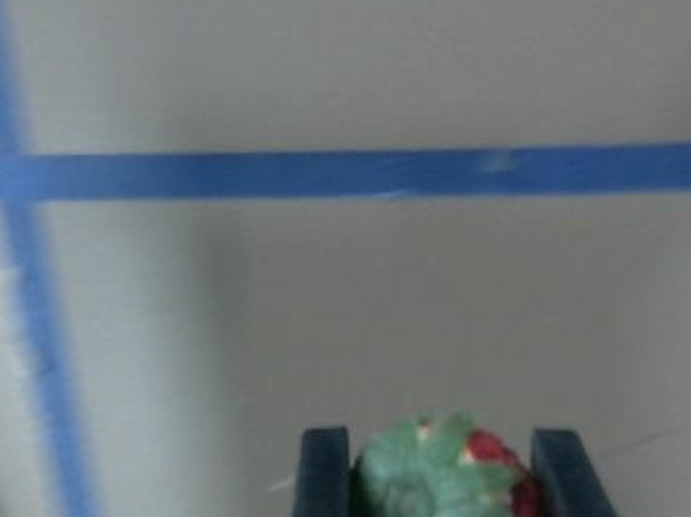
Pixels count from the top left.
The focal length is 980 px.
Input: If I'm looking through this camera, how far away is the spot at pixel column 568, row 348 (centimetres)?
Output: 20.2
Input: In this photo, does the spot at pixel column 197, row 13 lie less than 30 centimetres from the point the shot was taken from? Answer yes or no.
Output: yes
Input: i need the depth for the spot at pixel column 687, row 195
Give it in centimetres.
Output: 18.8
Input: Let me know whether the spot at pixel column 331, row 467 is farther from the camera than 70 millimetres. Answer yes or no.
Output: yes
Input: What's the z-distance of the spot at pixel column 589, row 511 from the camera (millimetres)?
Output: 125
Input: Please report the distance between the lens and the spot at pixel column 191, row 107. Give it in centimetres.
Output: 19.4
